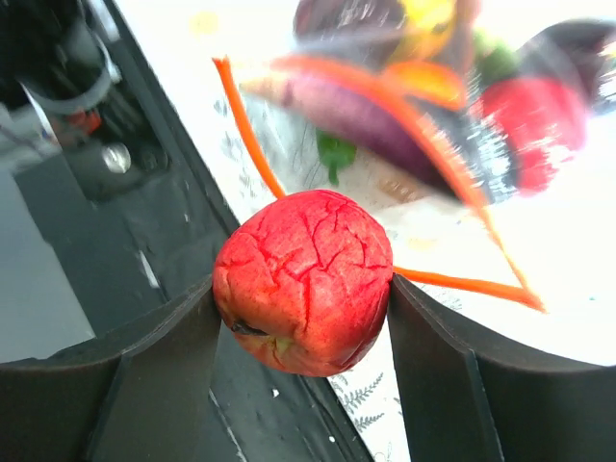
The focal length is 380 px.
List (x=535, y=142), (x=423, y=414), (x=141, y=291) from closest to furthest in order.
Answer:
(x=423, y=414) < (x=535, y=142) < (x=141, y=291)

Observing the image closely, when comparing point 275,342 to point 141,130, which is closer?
point 275,342

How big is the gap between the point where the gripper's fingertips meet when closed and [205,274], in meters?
0.157

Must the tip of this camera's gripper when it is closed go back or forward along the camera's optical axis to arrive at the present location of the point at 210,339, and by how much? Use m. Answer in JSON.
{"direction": "back", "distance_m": 0.025}

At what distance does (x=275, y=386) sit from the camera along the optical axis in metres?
0.273

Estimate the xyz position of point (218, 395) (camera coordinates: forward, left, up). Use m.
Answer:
(0.269, 0.065, -0.114)

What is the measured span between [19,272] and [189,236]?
12.8 cm

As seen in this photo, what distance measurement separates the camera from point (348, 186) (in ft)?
0.974

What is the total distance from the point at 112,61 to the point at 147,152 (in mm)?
87

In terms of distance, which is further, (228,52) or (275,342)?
(228,52)

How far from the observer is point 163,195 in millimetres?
294

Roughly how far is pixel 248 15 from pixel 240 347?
27.2 centimetres

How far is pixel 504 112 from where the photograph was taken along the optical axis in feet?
0.719

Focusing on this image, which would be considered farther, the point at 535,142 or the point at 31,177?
the point at 31,177

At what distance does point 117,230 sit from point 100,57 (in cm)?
13.0

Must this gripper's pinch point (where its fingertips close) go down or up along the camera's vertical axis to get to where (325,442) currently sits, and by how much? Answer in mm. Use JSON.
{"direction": "down", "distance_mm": 128}

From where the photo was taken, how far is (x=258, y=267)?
4.62 inches

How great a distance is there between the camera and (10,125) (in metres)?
0.295

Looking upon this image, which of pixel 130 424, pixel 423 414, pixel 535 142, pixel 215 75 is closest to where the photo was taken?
pixel 130 424

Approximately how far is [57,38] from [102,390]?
0.238 metres

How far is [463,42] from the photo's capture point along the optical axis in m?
0.231

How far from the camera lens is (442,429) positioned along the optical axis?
0.086m

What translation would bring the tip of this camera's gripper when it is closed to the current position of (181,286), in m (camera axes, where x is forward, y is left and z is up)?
(0.133, 0.094, -0.019)

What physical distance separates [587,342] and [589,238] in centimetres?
8.0

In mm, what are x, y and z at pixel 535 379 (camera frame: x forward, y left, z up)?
(50, -31, -19)

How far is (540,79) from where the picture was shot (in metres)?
0.224

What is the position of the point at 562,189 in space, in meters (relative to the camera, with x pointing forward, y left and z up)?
(0.301, -0.205, 0.037)
